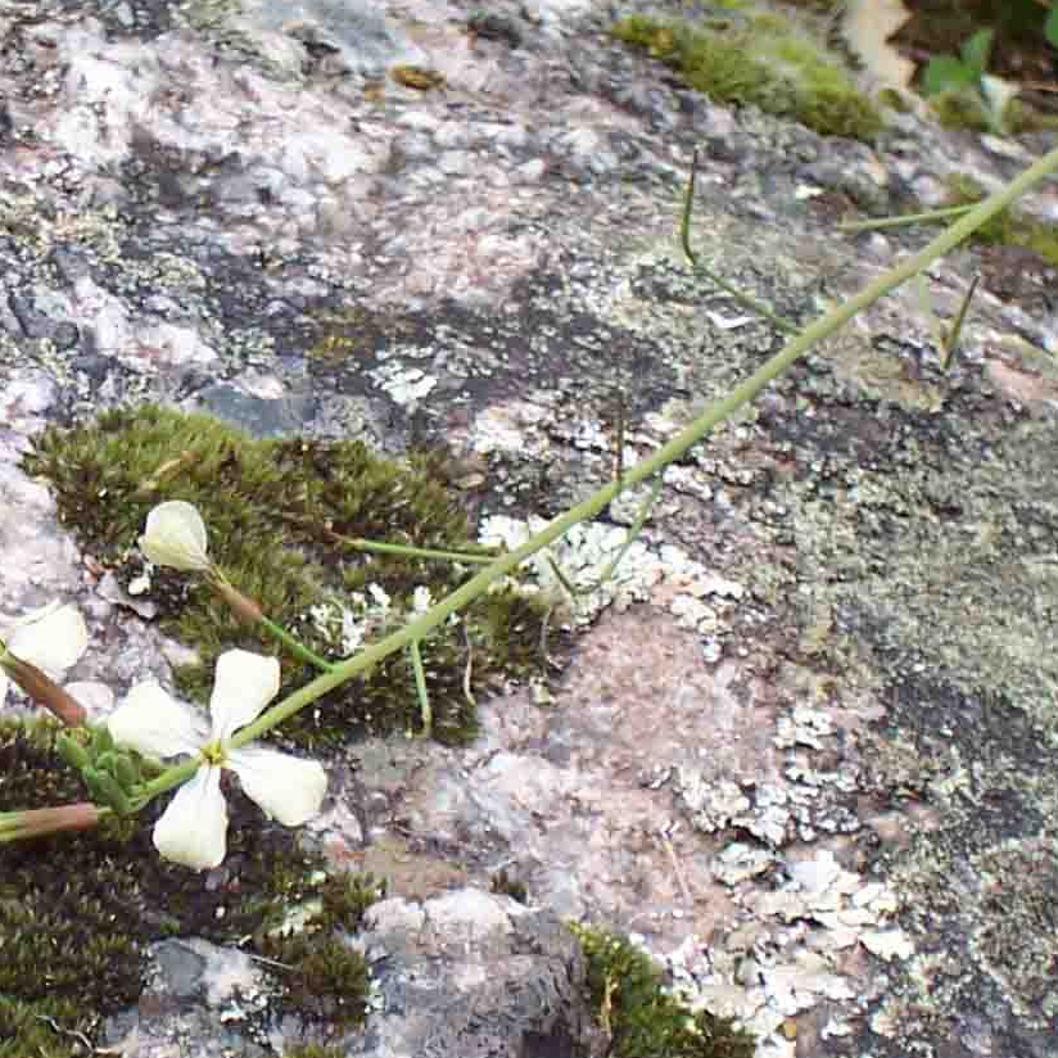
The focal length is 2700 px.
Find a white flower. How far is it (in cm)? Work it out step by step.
Pixel: (212, 751)
Edge pixels: (154, 681), (222, 860)
Size in the image = √((222 - 154)² + (860 - 681)²) = 191 px
Real size ≈ 2.7 cm
Distance = focal length · real size / size in the image = 2700 · 2.7 / 191 = 38.2 cm
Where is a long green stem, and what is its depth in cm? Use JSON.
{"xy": [749, 385], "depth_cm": 44.4}
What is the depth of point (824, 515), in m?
0.49
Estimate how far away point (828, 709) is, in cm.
45.9
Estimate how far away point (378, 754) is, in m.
0.43
